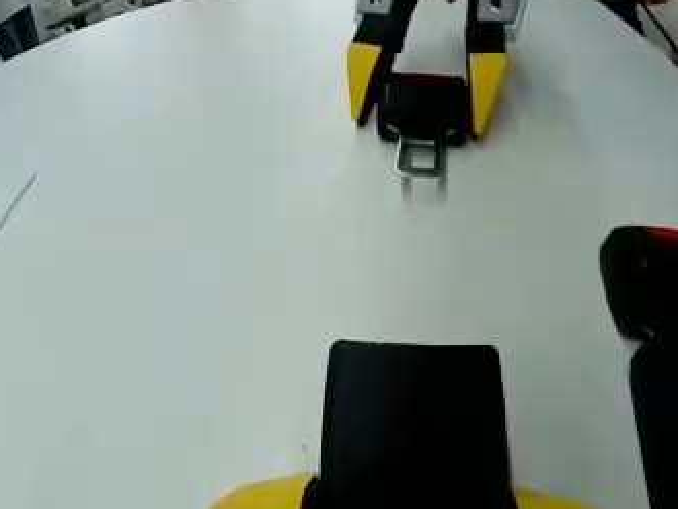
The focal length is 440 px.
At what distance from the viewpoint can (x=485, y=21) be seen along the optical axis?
21.6 centimetres

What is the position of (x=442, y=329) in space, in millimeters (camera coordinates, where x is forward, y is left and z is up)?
(154, -38, -27)

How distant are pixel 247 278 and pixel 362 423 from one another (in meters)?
0.093

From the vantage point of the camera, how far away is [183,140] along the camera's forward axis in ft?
0.845

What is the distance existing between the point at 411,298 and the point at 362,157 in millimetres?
95

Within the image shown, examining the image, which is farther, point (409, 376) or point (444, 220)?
point (444, 220)

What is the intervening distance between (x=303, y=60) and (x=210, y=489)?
0.308m

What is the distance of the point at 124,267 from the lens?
0.621ft

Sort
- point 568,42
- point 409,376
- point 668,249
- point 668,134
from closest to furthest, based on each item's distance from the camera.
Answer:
point 409,376
point 668,249
point 668,134
point 568,42

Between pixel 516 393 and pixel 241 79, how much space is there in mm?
290

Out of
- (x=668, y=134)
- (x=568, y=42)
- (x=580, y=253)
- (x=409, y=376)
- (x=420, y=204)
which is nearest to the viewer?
(x=409, y=376)

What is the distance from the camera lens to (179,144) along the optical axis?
25.5cm

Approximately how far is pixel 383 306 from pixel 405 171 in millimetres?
80

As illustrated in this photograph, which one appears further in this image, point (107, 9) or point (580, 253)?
point (107, 9)

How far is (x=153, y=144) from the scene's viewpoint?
0.261m

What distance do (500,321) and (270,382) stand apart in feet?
0.286

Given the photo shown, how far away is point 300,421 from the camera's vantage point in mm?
135

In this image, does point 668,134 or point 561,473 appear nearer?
point 561,473

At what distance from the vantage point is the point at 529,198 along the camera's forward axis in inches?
7.86

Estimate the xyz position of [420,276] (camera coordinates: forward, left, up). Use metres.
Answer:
(0.172, -0.032, -0.009)

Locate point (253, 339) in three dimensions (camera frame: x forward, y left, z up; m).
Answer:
(0.158, 0.032, -0.031)

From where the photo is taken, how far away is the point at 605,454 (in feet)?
0.374

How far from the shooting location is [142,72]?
0.356m
